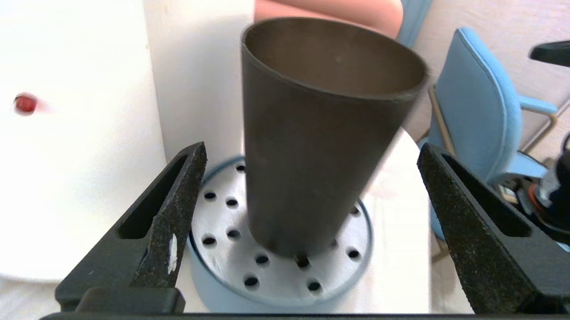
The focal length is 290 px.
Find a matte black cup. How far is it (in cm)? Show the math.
Pixel: (335, 79)
Opposite edges: (332, 21), (340, 228)
Span in pixels = sqrt((340 - 332)^2 + (228 - 21)^2) = 207 px
Real span: about 11.5 cm
Distance from the camera = focal length * real span / span in pixels = 290 * 11.5 / 207 = 16.1 cm
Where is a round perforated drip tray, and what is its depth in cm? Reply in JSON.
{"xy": [279, 281], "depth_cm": 17.5}
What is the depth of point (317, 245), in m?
0.180
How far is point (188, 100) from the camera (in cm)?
15.4
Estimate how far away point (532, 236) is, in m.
0.079
